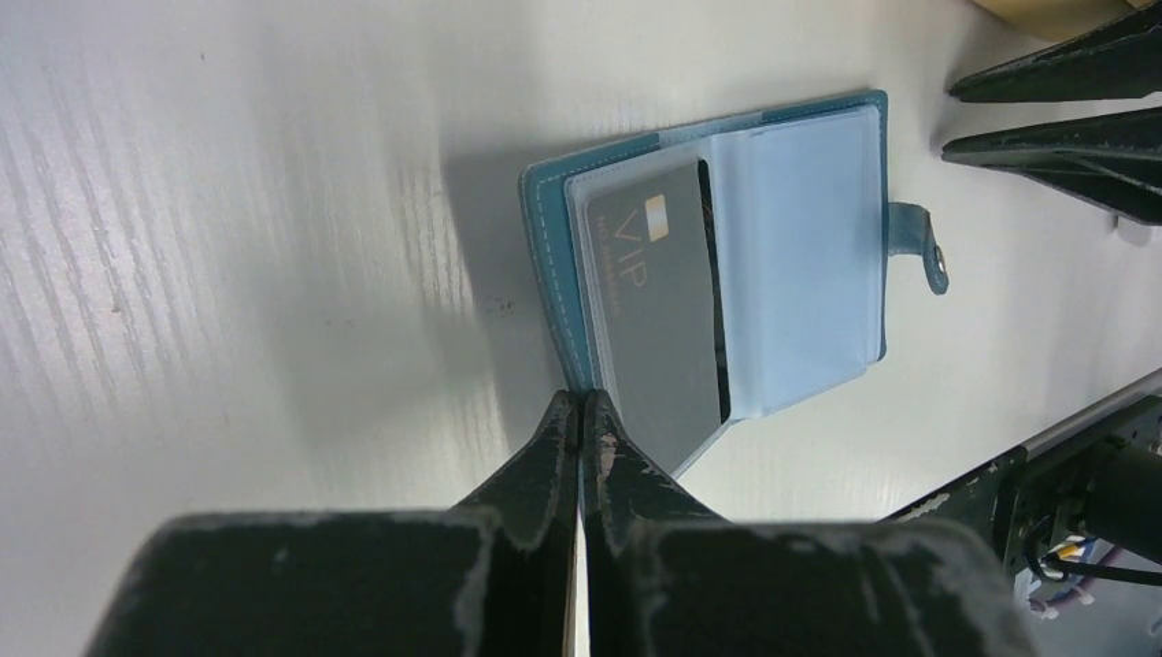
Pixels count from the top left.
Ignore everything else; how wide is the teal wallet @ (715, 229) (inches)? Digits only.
3.9
